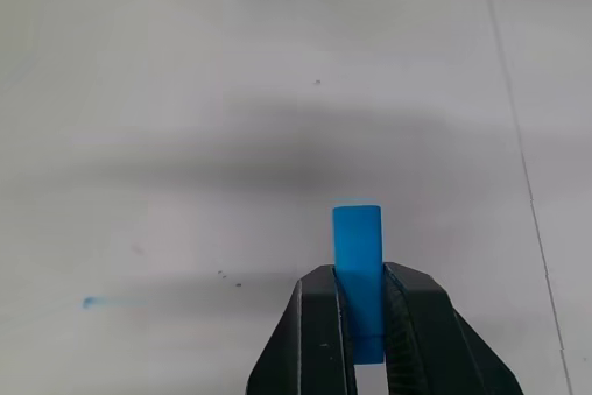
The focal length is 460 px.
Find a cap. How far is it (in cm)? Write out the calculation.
Location: (359, 258)
Edge pixels: (356, 205), (363, 364)
Apparent size = sqrt((363 - 356)^2 + (364 - 205)^2) = 159 px
Actual size ≈ 3.2 cm
Distance = focal length * actual size / apparent size = 460 * 3.2 / 159 = 9.3 cm
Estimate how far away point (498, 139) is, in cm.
24.3
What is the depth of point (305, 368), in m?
0.07
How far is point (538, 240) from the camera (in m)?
0.24
